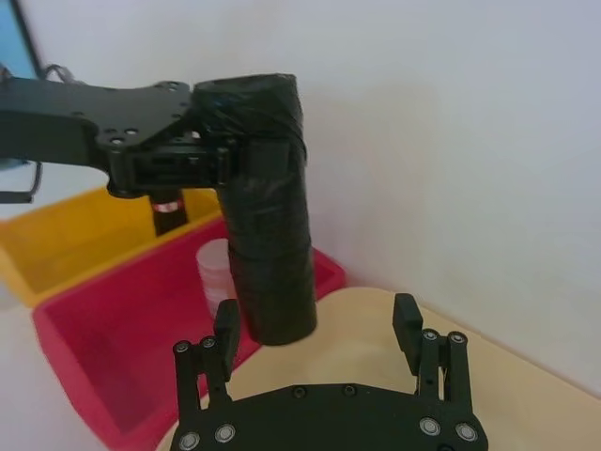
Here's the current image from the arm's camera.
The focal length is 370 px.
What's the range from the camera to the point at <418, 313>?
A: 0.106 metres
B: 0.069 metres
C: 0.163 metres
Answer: C
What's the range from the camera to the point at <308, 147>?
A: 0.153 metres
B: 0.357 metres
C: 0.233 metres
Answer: B
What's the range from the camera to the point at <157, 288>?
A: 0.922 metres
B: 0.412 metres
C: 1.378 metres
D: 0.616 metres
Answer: B
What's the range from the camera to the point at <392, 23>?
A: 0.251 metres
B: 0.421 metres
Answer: A
